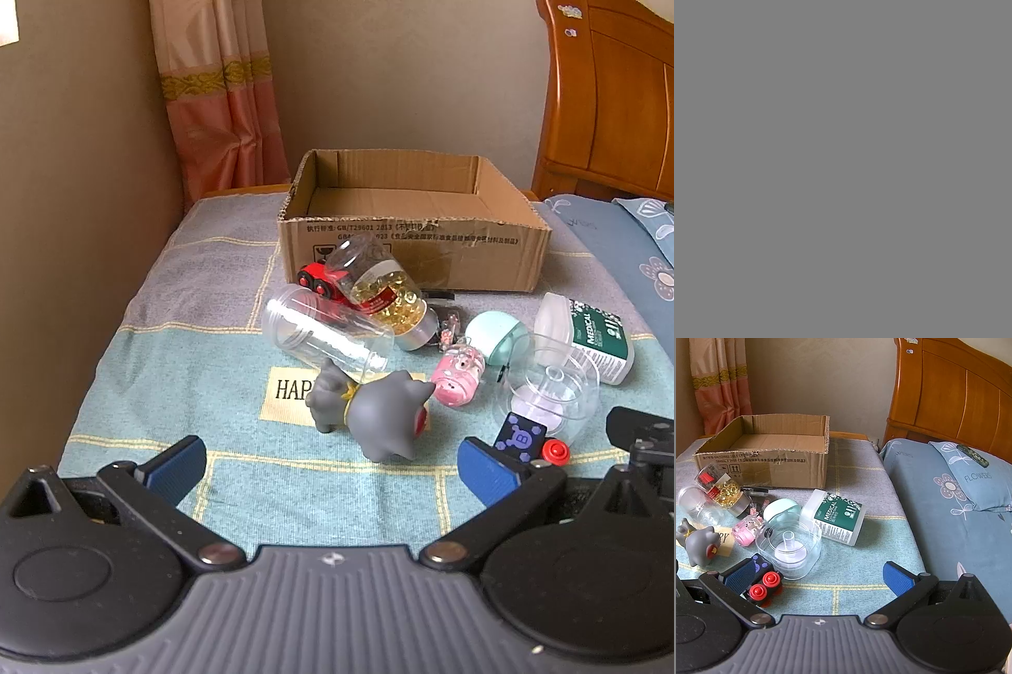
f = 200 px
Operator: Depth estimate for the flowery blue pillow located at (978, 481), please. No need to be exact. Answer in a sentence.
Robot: Looking through the camera, the flowery blue pillow located at (978, 481) is about 61 centimetres away.
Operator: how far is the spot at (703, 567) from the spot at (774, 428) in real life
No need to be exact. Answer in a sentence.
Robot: A straight line from the spot at (774, 428) to the spot at (703, 567) would be 43 centimetres long.
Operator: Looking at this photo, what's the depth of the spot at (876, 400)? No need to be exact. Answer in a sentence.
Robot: The distance between the lens and the spot at (876, 400) is 96 centimetres.
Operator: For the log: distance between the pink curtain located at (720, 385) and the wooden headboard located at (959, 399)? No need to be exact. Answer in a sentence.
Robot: The vector from the pink curtain located at (720, 385) to the wooden headboard located at (959, 399) has a length of 109 centimetres.
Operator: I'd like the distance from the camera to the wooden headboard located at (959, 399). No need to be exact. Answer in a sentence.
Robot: Measured from the camera, the wooden headboard located at (959, 399) is 76 centimetres away.
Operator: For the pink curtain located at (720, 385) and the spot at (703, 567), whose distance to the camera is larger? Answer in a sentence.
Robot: Of the pink curtain located at (720, 385) and the spot at (703, 567), the more remote from the camera is the pink curtain located at (720, 385).
